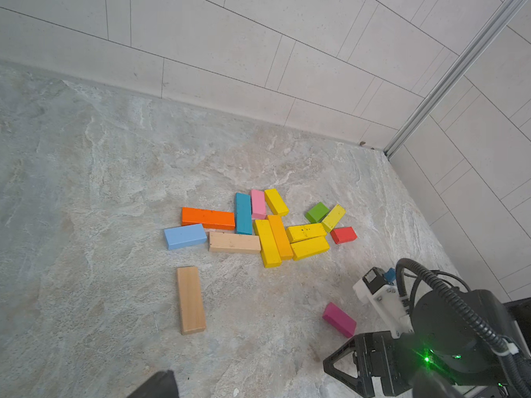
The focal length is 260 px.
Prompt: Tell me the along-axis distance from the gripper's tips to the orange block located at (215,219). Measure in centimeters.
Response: roughly 34.5 cm

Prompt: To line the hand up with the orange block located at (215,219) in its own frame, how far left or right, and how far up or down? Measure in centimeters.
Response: 13.9 cm left, then 9.5 cm down

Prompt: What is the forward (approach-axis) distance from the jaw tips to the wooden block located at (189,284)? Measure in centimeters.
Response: roughly 23.4 cm

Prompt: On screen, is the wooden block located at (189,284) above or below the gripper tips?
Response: above

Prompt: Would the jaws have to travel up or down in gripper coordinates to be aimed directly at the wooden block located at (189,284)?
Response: down

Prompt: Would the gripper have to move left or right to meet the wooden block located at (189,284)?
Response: left

